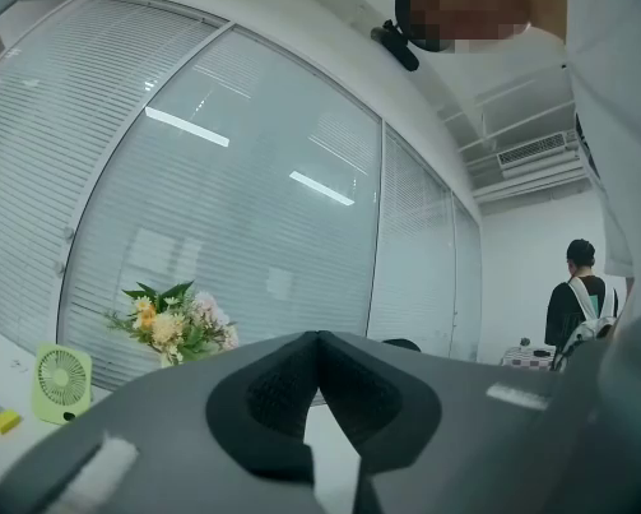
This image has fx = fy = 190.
* **far object the spot at x=357, y=183 vs the spot at x=144, y=271:** spot at x=357, y=183
* **closer: the spot at x=274, y=392 or the spot at x=441, y=135:** spot at x=274, y=392
* **the spot at x=449, y=89 camera depth (m):** 1.482
* **deeper of the spot at x=314, y=149 and the spot at x=464, y=263:** spot at x=464, y=263
